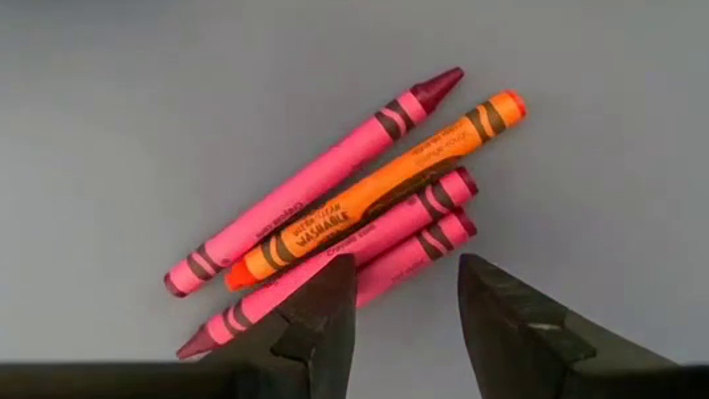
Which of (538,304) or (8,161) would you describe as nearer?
(538,304)

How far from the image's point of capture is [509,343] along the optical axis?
0.077 metres

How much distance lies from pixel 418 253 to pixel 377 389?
43 mm

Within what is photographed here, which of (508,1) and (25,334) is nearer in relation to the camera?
(508,1)

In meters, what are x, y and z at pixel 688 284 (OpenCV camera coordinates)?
(0.088, 0.022, 0.110)

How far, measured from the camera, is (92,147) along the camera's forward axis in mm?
113

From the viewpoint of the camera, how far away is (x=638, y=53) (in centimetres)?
10.2

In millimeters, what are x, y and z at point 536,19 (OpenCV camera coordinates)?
(44, -43, 102)

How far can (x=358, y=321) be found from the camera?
11.9cm

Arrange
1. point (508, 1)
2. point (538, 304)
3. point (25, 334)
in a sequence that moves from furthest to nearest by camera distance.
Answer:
point (25, 334)
point (508, 1)
point (538, 304)

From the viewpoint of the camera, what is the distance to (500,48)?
10.4 cm

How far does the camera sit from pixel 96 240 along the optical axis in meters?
0.118

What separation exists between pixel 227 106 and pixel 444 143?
0.055m

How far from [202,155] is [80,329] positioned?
63mm

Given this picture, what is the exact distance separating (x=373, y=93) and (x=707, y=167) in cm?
8.6

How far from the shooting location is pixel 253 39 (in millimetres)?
106

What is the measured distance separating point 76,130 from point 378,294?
0.090 m

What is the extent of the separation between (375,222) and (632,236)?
0.067 meters

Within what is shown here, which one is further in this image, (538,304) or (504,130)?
(504,130)

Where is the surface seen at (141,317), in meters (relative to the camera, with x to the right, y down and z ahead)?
(-0.060, 0.033, 0.122)

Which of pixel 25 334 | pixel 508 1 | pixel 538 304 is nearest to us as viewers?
pixel 538 304

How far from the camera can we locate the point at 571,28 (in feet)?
0.334

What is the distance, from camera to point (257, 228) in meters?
0.108
